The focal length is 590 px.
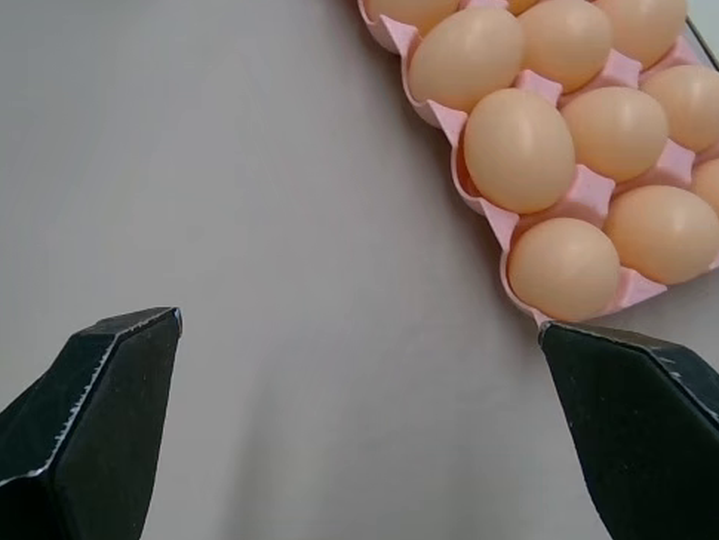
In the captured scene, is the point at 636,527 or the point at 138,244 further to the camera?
the point at 138,244

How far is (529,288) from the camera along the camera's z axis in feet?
0.72

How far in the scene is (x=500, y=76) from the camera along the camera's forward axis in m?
0.24

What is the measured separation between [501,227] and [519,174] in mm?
20

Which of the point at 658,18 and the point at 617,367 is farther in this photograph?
the point at 658,18

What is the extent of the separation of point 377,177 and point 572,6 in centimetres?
10.6

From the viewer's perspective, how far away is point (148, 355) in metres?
0.08

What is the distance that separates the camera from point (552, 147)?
0.22m

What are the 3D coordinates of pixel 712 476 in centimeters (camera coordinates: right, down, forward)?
(3.8, 2.2, 6.4)

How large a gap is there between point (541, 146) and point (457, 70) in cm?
4.6

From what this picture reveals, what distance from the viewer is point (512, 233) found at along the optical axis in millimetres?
227

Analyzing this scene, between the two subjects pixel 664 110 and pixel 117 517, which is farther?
pixel 664 110

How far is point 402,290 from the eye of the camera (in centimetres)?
23.9

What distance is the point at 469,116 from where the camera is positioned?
23.8cm

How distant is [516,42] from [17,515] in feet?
0.79

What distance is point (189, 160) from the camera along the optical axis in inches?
9.55

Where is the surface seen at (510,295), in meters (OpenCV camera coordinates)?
(0.058, 0.010, 0.228)

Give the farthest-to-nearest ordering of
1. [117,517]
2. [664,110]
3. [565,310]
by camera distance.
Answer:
1. [664,110]
2. [565,310]
3. [117,517]

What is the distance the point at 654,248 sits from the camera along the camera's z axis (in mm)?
230

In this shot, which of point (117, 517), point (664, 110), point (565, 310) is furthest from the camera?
point (664, 110)

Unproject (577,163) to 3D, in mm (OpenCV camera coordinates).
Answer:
(88, -43, 244)

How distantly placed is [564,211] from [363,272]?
0.08 meters

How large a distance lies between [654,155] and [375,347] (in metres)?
0.13
